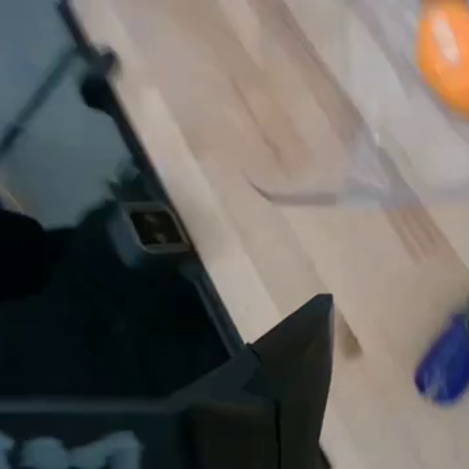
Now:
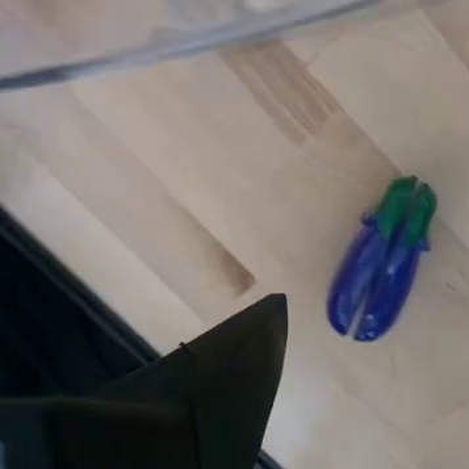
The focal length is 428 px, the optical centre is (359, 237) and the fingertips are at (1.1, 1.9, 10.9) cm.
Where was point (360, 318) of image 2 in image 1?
[437, 389]
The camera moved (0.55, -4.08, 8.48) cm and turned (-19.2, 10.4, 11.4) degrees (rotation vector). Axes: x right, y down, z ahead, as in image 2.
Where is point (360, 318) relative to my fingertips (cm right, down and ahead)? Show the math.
In image 1: (437, 389)
Lens distortion: small
With the camera's turn undone = (437, 389) rotated by (19.2, -10.4, -11.4) degrees = (369, 229)
Shift in y = 229 - 318 = -89 px
Pixels from centre = 229 - 237 = -8 px
Depth = (focal length · move down - pixels from centre · move ahead) / shift = (428 · (-4.08) - (-8) · 8.48) / (-89) = (-1746.24 - (-67.84)) / (-89) = -1678.4 / (-89) = 18.9 cm
Right of the camera = (x - centre x) · depth / focal length = (360 - 359) · 18.9 / 428 = 0.0 cm
Down from the camera = (y - centre y) · depth / focal length = (318 - 237) · 18.9 / 428 = 3.6 cm
Offset = (right, down, depth) - fingertips = (0.0, 3.6, 18.9) - (1.1, 1.9, 10.9) = (-1.1, 1.7, 8.0) cm
Between the fingers? no
